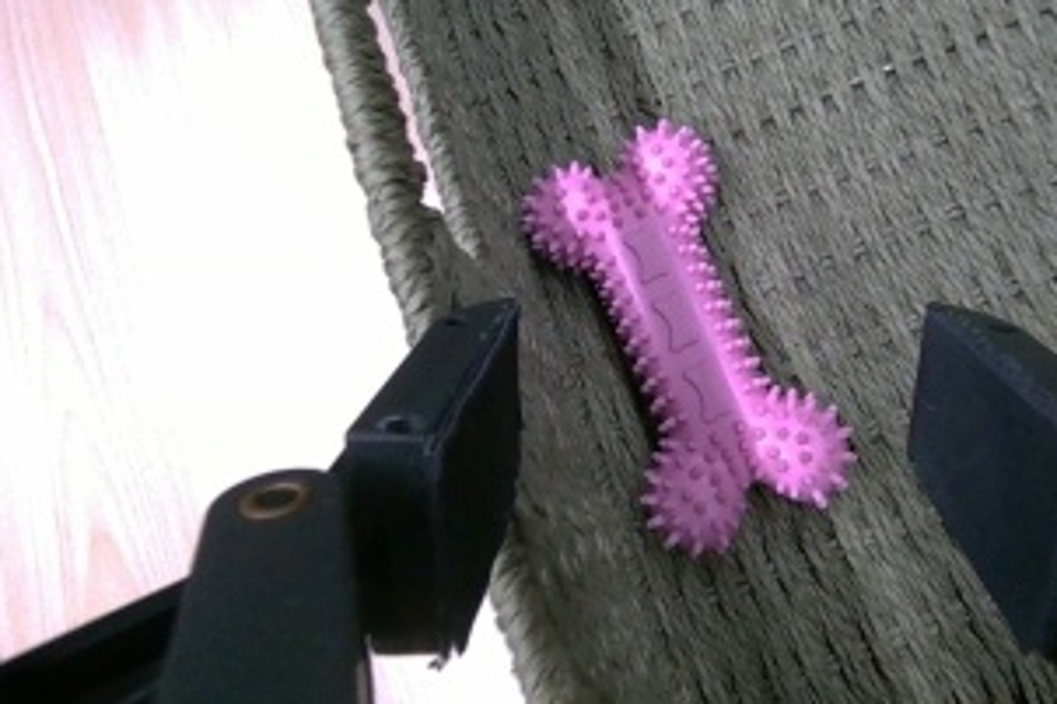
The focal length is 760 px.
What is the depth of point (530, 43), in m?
0.259
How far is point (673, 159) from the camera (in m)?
0.215
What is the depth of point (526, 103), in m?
0.254
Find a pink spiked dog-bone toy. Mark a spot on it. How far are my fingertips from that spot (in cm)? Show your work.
Where the fingertips would meet: at (703, 341), depth ≈ 11.2 cm
Pink spiked dog-bone toy: at (750, 432), depth ≈ 19.8 cm
Forward = object depth - fingertip depth = 19.8 - 11.2 = 8.6 cm
Right of the fingertips ≈ 1.9 cm
Down from the fingertips ≈ 2.9 cm
Distance = √(forward² + right² + down²) = √(8.6² + 1.9² + 2.9²) = 9.3 cm
